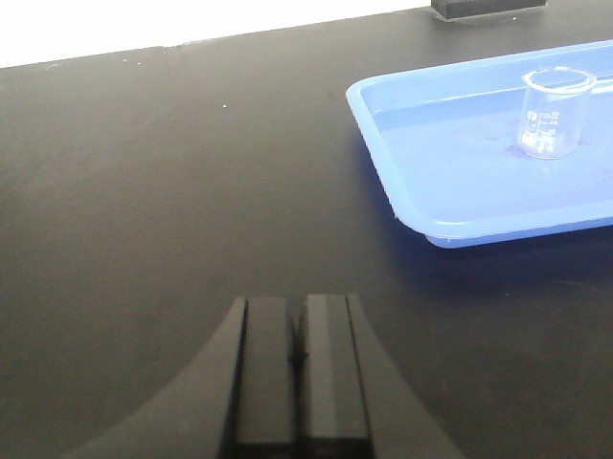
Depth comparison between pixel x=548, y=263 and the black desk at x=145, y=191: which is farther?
the black desk at x=145, y=191
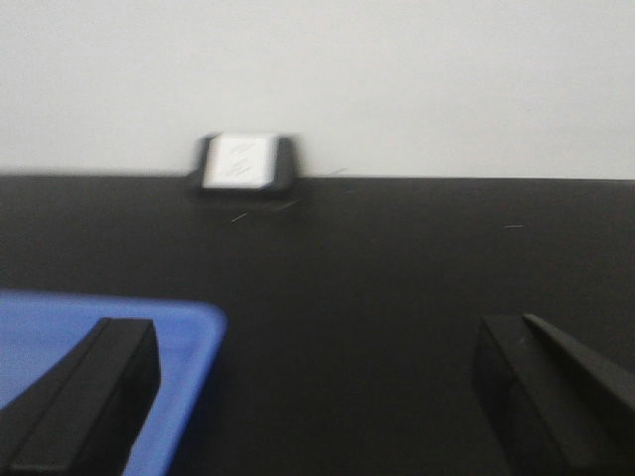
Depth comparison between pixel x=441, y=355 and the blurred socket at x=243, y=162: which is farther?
the blurred socket at x=243, y=162
